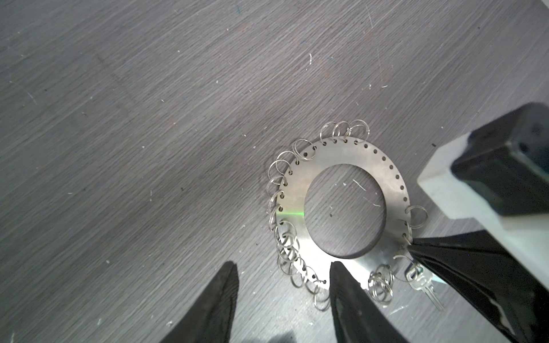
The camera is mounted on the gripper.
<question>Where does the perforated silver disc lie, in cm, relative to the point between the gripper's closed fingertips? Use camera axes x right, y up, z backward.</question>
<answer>(8.7, 5.9, -10.9)</answer>
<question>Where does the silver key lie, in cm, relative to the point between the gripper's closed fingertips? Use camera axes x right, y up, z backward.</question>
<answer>(14.1, -5.9, -10.0)</answer>
